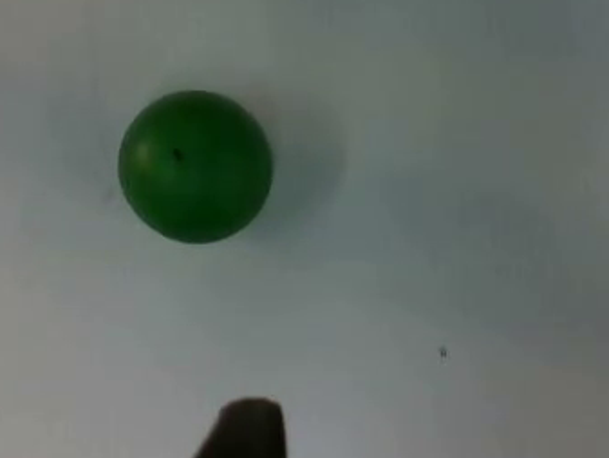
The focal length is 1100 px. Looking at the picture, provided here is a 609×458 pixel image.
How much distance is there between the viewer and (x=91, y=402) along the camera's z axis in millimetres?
340

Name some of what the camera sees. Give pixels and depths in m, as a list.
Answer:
- green ball [196, 165]: 0.308 m

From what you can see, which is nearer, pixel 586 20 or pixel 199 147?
pixel 199 147

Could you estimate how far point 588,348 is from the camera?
1.097 feet

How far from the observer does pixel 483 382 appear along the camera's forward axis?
335mm

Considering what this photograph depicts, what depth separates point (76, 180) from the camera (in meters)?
0.348

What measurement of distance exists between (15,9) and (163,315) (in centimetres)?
11.0

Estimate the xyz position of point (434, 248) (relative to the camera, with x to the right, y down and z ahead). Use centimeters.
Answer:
(4.0, 0.6, 34.0)

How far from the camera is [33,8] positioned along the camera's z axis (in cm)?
35.6

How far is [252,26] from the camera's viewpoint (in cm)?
35.2

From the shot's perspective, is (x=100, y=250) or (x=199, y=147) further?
(x=100, y=250)

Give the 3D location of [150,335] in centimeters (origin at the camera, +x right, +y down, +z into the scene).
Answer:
(-4.7, 3.3, 34.1)

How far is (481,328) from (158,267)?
101 mm

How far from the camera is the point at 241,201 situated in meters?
0.314

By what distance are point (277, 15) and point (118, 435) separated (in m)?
0.140

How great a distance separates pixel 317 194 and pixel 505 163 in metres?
0.060

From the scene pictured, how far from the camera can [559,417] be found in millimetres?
333
